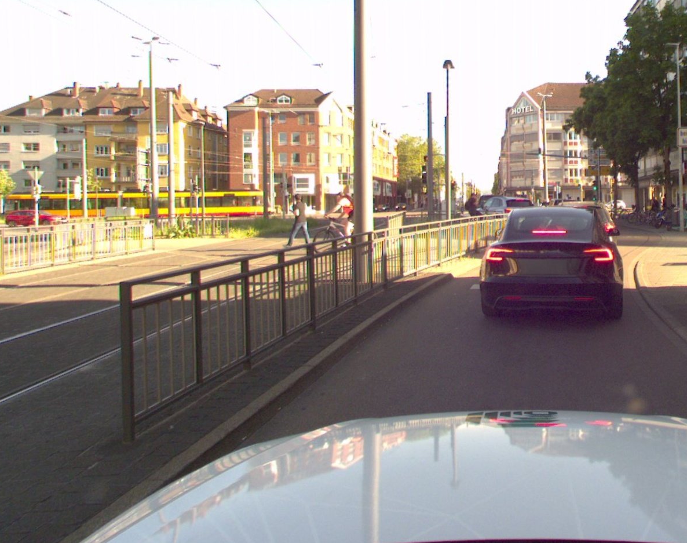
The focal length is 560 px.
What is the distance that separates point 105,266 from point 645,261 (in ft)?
41.4

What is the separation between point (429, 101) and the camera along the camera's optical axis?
2541 cm

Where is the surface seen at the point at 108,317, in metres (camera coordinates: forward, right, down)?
(8.37, -2.78, 0.51)

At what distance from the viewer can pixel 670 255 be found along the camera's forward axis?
12741 mm

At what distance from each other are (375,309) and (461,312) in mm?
1162

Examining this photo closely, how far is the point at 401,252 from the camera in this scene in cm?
982

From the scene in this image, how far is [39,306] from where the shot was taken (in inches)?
379

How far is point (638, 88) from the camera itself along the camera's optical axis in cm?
2378

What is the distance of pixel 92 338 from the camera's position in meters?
7.12

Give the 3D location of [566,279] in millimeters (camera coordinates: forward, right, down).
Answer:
(6215, 2591, 128)

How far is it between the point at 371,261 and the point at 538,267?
9.32 ft

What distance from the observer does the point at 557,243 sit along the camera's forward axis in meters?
6.22

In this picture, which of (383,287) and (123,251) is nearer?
(383,287)

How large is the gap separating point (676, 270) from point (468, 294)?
4.76 metres

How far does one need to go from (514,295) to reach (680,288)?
3.71 m

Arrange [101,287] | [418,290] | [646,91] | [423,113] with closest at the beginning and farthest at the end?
[418,290] < [101,287] < [646,91] < [423,113]

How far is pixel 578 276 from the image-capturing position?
241 inches

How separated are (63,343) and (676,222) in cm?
2398

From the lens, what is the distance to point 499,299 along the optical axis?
6688mm

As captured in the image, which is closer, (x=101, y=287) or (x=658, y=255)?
(x=101, y=287)

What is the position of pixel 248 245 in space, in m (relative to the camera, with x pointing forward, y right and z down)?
(20.98, -2.94, -0.96)

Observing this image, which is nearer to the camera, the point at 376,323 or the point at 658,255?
the point at 376,323

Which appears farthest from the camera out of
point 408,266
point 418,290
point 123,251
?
point 123,251
